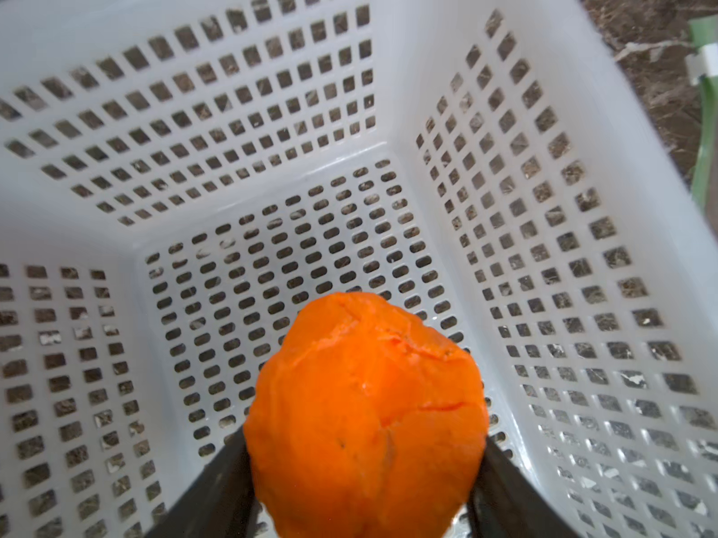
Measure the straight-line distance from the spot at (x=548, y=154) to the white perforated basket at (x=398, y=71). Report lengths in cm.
around 8 centimetres
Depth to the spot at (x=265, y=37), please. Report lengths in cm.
around 12 centimetres
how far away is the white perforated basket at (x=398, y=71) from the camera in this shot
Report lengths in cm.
around 15 centimetres
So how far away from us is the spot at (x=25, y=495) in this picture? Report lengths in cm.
around 11 centimetres
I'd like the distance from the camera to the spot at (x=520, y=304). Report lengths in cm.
around 15 centimetres
